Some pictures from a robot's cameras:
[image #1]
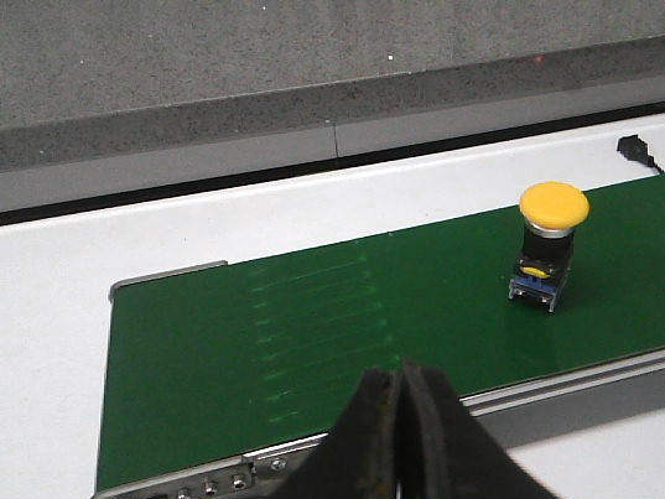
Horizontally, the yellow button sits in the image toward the right.
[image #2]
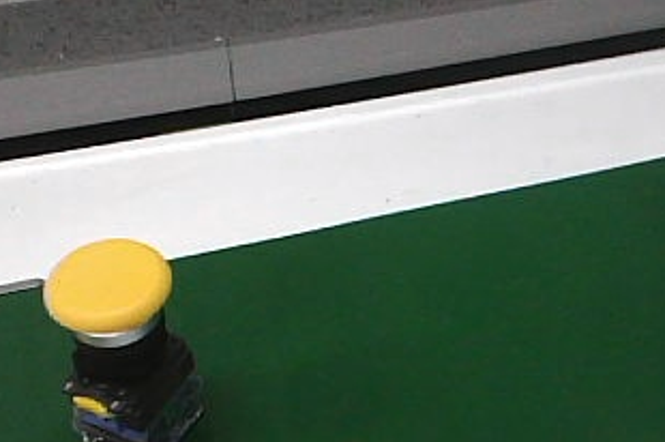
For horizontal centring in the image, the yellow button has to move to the right.
